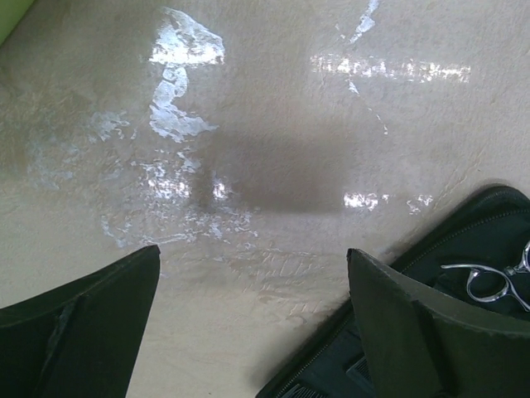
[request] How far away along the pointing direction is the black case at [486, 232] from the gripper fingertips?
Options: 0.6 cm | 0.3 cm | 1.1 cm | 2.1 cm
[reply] 2.1 cm
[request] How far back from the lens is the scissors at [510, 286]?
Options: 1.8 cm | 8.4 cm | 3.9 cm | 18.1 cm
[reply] 18.1 cm
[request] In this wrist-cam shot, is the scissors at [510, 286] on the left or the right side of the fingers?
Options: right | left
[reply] right
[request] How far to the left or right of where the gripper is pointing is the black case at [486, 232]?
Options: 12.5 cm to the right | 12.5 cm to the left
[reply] 12.5 cm to the right
